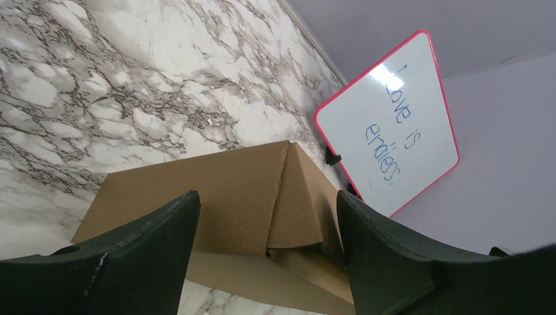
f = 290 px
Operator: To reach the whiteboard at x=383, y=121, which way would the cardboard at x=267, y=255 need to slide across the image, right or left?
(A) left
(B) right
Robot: B
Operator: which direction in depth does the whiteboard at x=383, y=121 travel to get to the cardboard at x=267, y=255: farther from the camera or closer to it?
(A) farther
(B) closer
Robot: B
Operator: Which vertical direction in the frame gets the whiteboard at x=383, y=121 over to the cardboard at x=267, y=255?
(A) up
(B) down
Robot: B
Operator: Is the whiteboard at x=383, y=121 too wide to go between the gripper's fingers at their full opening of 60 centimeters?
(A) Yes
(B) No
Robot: B
